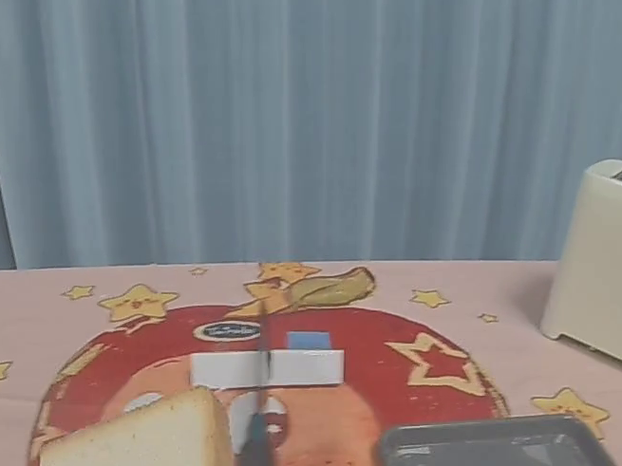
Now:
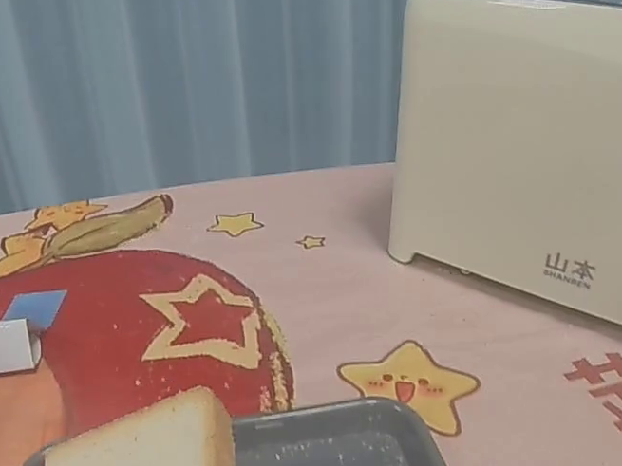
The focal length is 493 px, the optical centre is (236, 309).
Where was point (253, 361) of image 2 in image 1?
[480, 391]
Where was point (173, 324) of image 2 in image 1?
[419, 364]
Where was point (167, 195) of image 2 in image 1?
[365, 268]
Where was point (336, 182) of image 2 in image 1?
[497, 274]
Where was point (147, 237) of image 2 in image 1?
[369, 300]
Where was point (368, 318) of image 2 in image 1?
[539, 372]
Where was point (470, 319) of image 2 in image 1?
[598, 378]
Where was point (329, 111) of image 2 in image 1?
[443, 196]
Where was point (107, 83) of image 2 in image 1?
[260, 150]
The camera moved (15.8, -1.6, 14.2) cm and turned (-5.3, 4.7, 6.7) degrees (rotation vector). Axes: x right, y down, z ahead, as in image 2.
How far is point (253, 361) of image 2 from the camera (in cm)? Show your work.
Same point in image 1: (480, 391)
Lens distortion: too large to triangulate
Estimated depth ≈ 24.2 cm
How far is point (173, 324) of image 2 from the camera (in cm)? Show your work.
Same point in image 1: (419, 364)
Lens distortion: too large to triangulate
Estimated depth ≈ 27.3 cm
